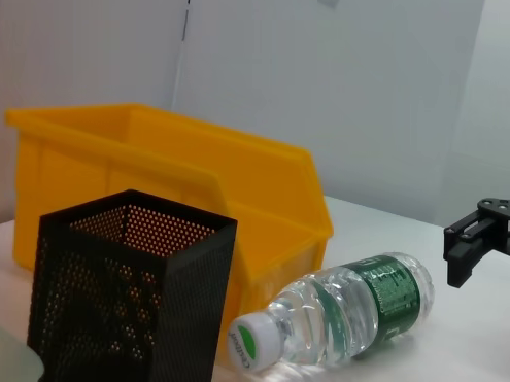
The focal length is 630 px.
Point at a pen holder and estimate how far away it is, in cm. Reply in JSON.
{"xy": [133, 264], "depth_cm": 28.1}
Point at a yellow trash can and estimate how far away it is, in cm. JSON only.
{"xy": [80, 154], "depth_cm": 42.9}
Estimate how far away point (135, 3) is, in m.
0.718
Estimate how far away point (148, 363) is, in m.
0.284
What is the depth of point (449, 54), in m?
0.809
